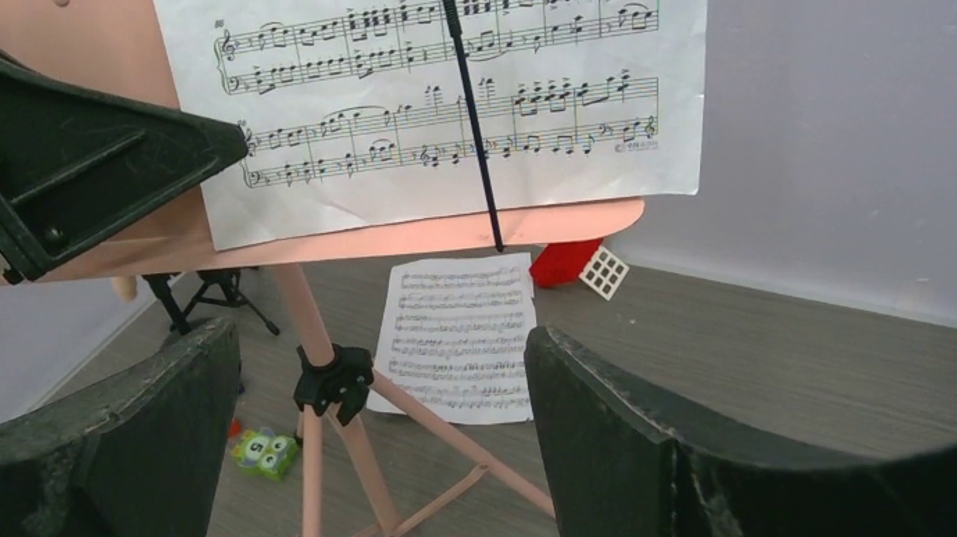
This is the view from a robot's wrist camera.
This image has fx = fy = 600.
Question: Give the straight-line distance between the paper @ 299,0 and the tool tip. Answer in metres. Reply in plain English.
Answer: Around 0.143 meters to the paper @ 299,0.

